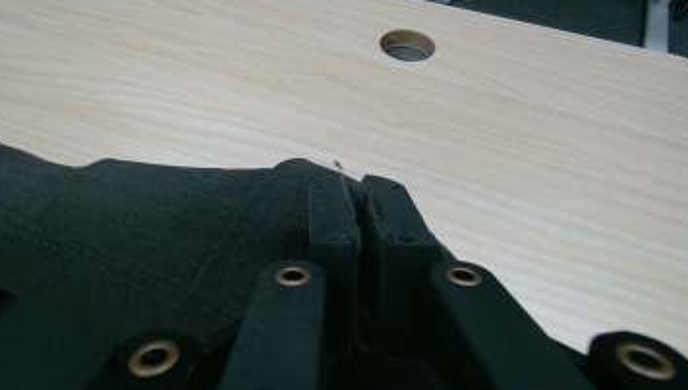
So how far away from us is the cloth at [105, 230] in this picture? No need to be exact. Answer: 22 cm
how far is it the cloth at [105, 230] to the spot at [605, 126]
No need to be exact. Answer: 35 cm
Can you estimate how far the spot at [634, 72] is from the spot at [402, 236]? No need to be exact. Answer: 39 cm
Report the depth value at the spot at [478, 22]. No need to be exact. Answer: 41 cm
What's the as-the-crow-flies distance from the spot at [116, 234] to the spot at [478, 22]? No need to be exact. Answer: 37 cm
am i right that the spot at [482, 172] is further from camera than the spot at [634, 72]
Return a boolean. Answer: false
